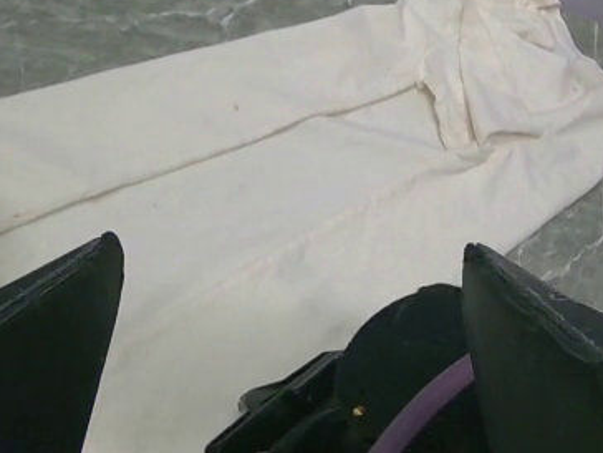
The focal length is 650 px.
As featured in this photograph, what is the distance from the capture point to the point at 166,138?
491mm

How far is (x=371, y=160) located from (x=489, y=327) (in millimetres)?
422

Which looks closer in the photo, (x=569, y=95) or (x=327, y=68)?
(x=327, y=68)

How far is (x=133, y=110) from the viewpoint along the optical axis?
1.616ft

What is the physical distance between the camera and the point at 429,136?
57.2cm

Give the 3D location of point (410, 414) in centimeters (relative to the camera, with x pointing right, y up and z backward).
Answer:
(3.2, -5.5, -19.4)

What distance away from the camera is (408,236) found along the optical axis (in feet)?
1.706

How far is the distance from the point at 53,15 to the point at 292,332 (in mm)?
310

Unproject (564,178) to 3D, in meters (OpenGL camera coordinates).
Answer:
(0.254, 0.047, -0.618)

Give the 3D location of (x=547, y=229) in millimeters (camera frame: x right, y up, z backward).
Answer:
(223, -3, -584)

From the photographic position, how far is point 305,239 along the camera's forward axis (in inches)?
19.30

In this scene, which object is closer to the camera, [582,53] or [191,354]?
[191,354]

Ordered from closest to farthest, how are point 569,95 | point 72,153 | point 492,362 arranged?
point 492,362
point 72,153
point 569,95

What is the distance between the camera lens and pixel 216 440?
29.6cm

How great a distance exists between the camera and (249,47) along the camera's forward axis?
56.0cm

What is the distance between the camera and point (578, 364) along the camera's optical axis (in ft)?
0.277

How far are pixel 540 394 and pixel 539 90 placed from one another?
24.66 inches

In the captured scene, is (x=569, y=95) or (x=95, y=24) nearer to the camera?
(x=95, y=24)

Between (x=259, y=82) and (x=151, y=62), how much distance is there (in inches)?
3.55

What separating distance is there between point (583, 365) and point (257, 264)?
39.3 centimetres

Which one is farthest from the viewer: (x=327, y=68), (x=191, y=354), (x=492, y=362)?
(x=327, y=68)

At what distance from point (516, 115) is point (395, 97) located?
13.8 cm

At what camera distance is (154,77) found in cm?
51.2
